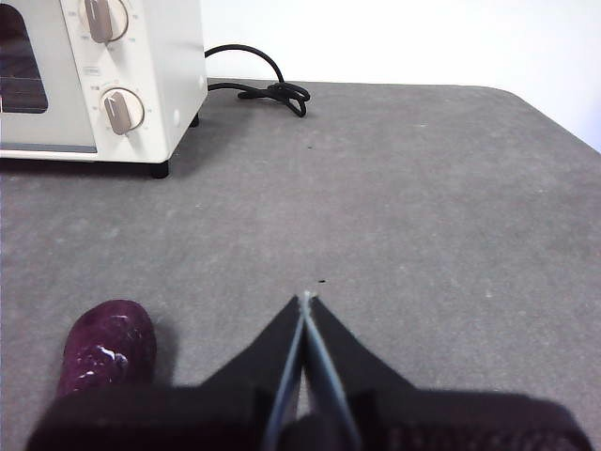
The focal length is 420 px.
Question: Can you tell if the dark purple oblong vegetable at <104, 347> is more than 10 centimeters away from the camera? (Y/N)
Answer: Y

Question: How far away from the viewer does the oven at <104, 76> sit (centimeters)?
Answer: 35.8 centimeters

Question: Between the point at <338, 28> and the point at <464, 303>, which is at greater depth?
Answer: The point at <338, 28>

Question: How much extra depth does the point at <295, 63> have over the point at <174, 96> (centimeters)?
Answer: 33.9 centimeters

Question: Depth to the point at <49, 67>, please. In centimeters, please.
Answer: 35.7 centimeters

Question: Taking depth into account, what's the distance between the dark purple oblong vegetable at <104, 347> and the oven at <104, 76> (centimeters)?
Answer: 24.8 centimeters

Question: Give me the depth of the point at <321, 188>. In centimeters, please.
Answer: 44.5 centimeters

Question: Give me the range from the camera to the point at <431, 369>. In centimeters, please.
Answer: 26.2 centimeters

